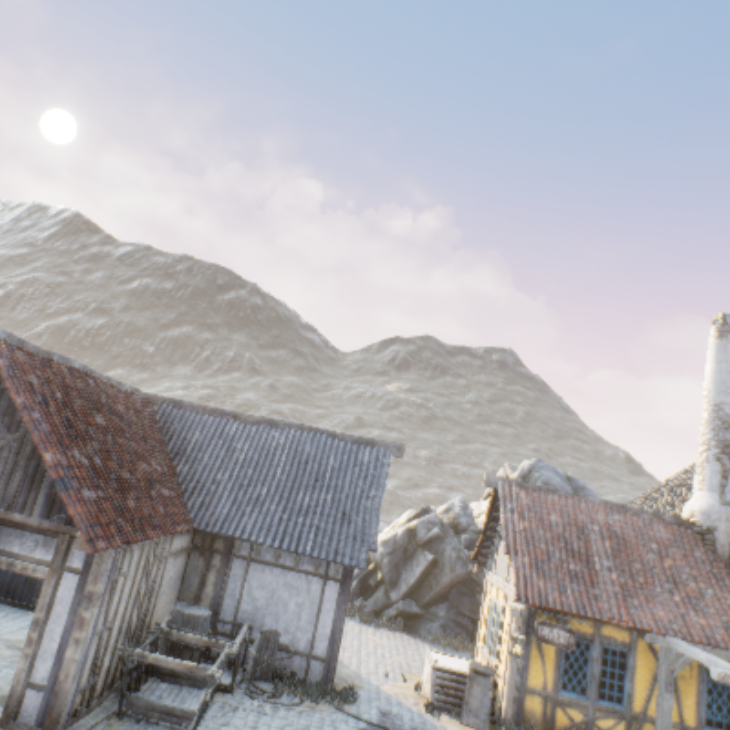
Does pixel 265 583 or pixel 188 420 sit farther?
pixel 188 420

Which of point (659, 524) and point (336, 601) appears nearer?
point (336, 601)

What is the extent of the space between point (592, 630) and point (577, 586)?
38.8 inches

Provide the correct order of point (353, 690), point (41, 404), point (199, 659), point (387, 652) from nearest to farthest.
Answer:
point (41, 404) → point (199, 659) → point (353, 690) → point (387, 652)

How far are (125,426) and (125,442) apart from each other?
0.89 m

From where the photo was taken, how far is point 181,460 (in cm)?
1590

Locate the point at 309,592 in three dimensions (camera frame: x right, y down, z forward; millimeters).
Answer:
(-1443, 5610, 14919)

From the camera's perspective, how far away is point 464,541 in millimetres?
24655

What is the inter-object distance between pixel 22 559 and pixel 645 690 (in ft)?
46.1

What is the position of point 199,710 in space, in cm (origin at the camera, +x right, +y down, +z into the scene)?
(-297, 609, 1071)

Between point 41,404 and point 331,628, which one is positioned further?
point 331,628

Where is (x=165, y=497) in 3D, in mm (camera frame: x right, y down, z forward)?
(-4638, 3033, 13480)

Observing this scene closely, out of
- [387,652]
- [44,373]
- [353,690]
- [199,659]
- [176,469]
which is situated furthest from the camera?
[387,652]

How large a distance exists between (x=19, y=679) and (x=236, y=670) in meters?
4.63

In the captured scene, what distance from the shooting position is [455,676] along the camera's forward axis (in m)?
16.0

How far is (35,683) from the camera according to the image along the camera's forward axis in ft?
31.3

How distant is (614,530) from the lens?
55.8 feet

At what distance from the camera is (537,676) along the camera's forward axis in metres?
14.9

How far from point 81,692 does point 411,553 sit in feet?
53.3

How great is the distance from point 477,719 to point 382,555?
10458mm

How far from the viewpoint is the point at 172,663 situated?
10903mm

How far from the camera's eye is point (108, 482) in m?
11.0

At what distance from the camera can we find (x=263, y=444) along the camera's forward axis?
16.6 m
